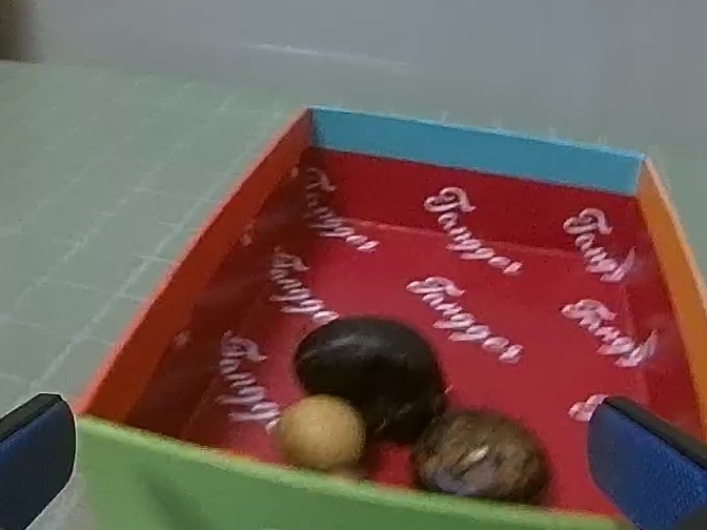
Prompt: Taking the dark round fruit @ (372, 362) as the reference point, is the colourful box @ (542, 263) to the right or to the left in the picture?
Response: right

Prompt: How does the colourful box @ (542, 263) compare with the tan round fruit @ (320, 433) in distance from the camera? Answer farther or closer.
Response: farther

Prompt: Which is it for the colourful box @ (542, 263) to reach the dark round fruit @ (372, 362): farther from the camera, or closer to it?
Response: closer

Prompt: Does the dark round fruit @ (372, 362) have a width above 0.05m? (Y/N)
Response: N

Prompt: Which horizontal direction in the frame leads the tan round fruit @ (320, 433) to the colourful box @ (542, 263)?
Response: right

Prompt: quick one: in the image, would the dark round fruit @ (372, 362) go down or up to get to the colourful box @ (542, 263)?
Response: up

